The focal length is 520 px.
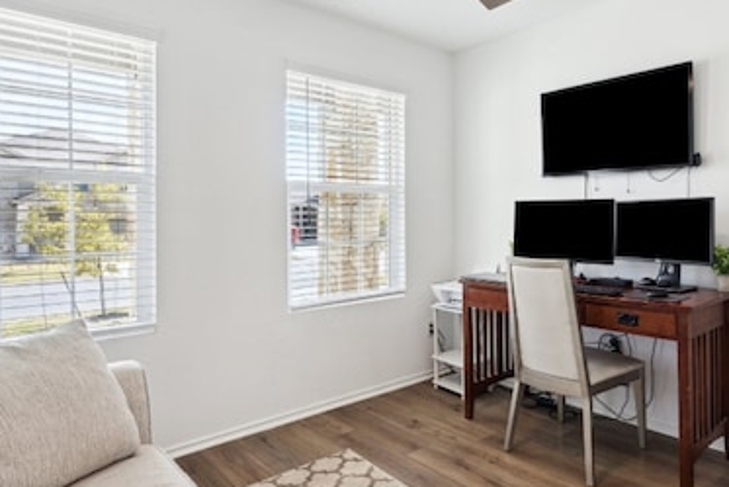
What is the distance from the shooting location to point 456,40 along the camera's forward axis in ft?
11.9

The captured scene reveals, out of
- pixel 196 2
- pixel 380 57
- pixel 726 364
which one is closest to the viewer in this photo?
pixel 726 364

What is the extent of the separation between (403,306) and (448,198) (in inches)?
35.2

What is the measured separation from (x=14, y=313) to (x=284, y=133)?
1.52 m

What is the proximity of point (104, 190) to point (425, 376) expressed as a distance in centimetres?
237

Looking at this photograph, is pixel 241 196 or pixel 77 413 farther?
pixel 241 196

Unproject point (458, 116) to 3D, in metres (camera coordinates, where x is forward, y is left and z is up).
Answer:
(3.91, -0.73, 0.97)

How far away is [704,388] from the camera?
2.21 metres

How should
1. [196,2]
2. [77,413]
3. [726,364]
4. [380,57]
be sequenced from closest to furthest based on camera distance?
[77,413] < [726,364] < [196,2] < [380,57]

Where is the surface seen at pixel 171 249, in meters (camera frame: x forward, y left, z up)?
(2.80, 0.95, -0.02)

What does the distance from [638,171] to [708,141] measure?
386 mm

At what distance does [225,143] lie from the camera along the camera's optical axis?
2.93 meters

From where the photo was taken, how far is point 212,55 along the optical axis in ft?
9.44

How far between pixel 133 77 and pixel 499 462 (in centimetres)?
260

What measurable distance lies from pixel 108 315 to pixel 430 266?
6.81 ft

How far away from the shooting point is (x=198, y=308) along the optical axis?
289cm

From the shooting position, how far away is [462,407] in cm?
327

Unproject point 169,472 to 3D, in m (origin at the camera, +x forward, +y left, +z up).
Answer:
(1.64, 0.55, -0.66)

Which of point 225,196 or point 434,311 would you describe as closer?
point 225,196

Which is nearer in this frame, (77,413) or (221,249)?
(77,413)

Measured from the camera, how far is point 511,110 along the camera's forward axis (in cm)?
348

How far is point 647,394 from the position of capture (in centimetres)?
275

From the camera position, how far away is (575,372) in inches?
92.0
